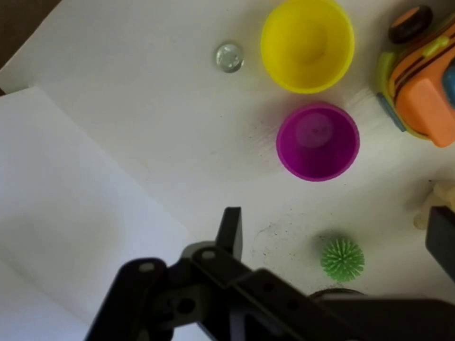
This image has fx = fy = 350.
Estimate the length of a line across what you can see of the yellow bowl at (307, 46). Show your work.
Real size ≈ 6.1 cm
Edges: (260, 47), (354, 47)
Size in the image = 354 - 260 = 94 px
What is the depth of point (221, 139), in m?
0.293
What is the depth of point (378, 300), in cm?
9.5
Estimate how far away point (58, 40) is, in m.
0.261
